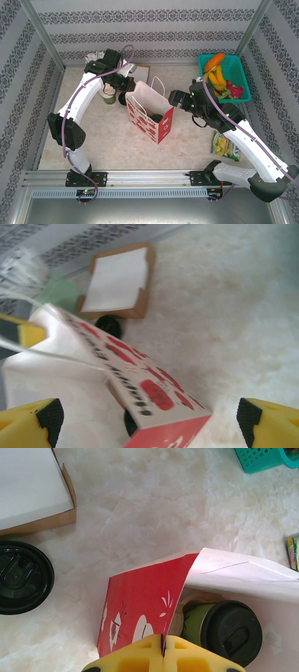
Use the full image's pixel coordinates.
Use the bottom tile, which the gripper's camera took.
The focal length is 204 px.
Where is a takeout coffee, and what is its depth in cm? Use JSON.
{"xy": [230, 632], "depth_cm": 24.2}
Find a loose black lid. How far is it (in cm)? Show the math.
Location: (23, 576)
Edges: (27, 544), (27, 611)
Size in pixels = 611 - 544 = 67 px
Physical size ≈ 8.4 cm
Depth = focal length · physical size / size in pixels = 204 · 8.4 / 67 = 25.6 cm
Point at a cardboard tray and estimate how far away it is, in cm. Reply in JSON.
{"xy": [31, 495], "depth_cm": 24.8}
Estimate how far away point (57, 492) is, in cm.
25.9
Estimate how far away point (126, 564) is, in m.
0.332
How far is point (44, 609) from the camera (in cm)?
28.2
